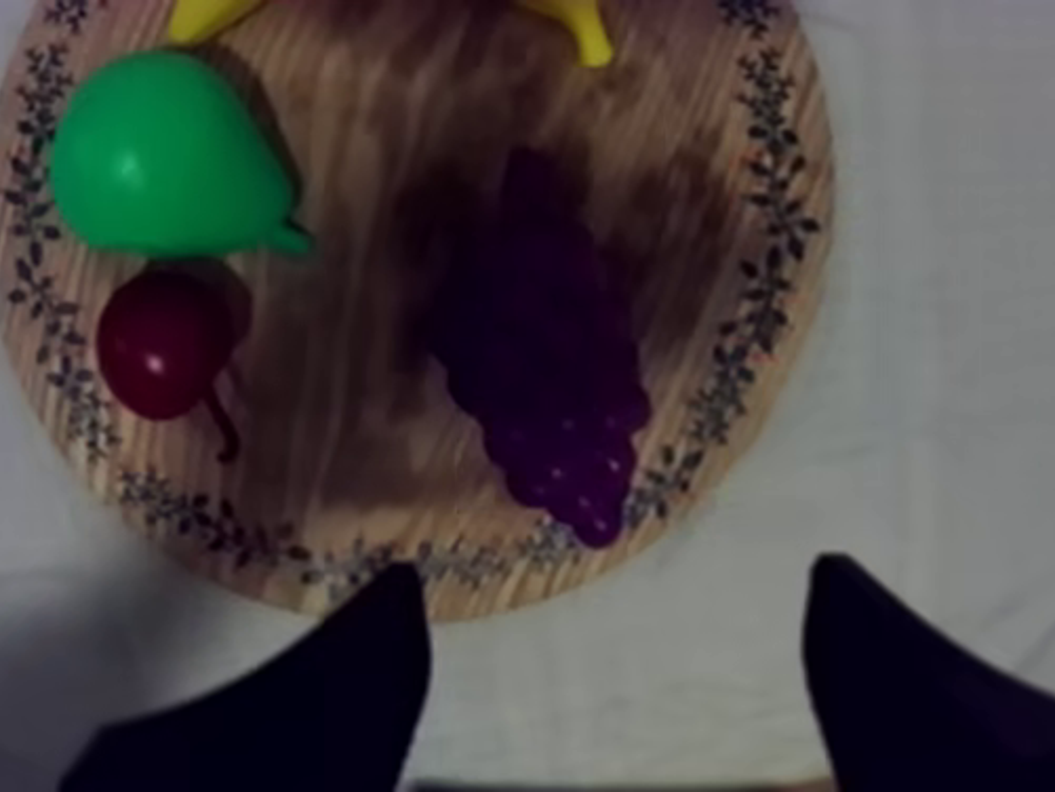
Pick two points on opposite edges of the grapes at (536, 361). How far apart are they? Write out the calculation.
True size ≈ 5.7 cm
Edges: (459, 405), (624, 313)
Apparent size = √((624 - 459)² + (405 - 313)²) = 189 px
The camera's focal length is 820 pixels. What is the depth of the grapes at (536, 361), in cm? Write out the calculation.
Depth = focal length · true size / apparent size = 820 · 5.7 / 189 = 24.7 cm
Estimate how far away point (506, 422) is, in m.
0.243
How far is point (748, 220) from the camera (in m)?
0.282
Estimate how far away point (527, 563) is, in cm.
29.1
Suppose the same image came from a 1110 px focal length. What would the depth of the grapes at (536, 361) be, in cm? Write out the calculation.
Depth = focal length · true size / apparent size = 1110 · 5.7 / 189 = 33.5 cm
